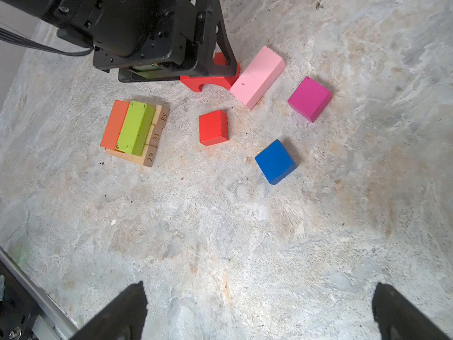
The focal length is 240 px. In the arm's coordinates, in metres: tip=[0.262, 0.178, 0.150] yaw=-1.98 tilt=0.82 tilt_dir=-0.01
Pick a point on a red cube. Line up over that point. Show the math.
Red cube: pixel (213, 121)
Spot straight below the gripper: (314, 261)
Offset right in the image ~ -0.099 m
Offset up in the image ~ 0.133 m
Image right, in the arm's axes = (cos(yaw), sin(yaw)) = (cos(-1.98), sin(-1.98)) = (-0.398, -0.917)
Image up, in the arm's axes = (-sin(yaw), cos(yaw)) = (0.917, -0.398)
Move = offset right * image right + offset up * image up = -0.099 * (-0.398, -0.917) + 0.133 * (0.917, -0.398) = (0.161, 0.038) m
New position = tip + move = (0.262, 0.178) + (0.161, 0.038) = (0.423, 0.216) m
Distance to move = sqrt(0.161**2 + 0.038**2) = 0.165 m
Lined up to begin with (within 0.02 m)? 0.165 >= 0.02, so no
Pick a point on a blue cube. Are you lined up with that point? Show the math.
Blue cube: pixel (273, 159)
Spot straight below the gripper: (314, 261)
Offset right in the image ~ -0.031 m
Offset up in the image ~ 0.086 m
Image right, in the arm's axes = (cos(yaw), sin(yaw)) = (cos(-1.98), sin(-1.98)) = (-0.398, -0.917)
Image up, in the arm's axes = (-sin(yaw), cos(yaw)) = (0.917, -0.398)
Move = offset right * image right + offset up * image up = -0.031 * (-0.398, -0.917) + 0.086 * (0.917, -0.398) = (0.091, -0.006) m
New position = tip + move = (0.262, 0.178) + (0.091, -0.006) = (0.353, 0.172) m
Distance to move = sqrt(0.091**2 + (-0.006)**2) = 0.091 m
Lined up (within 0.02 m)? 0.091 >= 0.02, so no
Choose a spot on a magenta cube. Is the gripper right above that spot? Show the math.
Magenta cube: pixel (310, 99)
Spot straight below the gripper: (314, 261)
Offset right in the image ~ 0.007 m
Offset up in the image ~ 0.136 m
Image right, in the arm's axes = (cos(yaw), sin(yaw)) = (cos(-1.98), sin(-1.98)) = (-0.398, -0.917)
Image up, in the arm's axes = (-sin(yaw), cos(yaw)) = (0.917, -0.398)
Move = offset right * image right + offset up * image up = 0.007 * (-0.398, -0.917) + 0.136 * (0.917, -0.398) = (0.122, -0.061) m
New position = tip + move = (0.262, 0.178) + (0.122, -0.061) = (0.384, 0.117) m
Distance to move = sqrt(0.122**2 + (-0.061)**2) = 0.136 m
Lined up (within 0.02 m)? 0.136 >= 0.02, so no
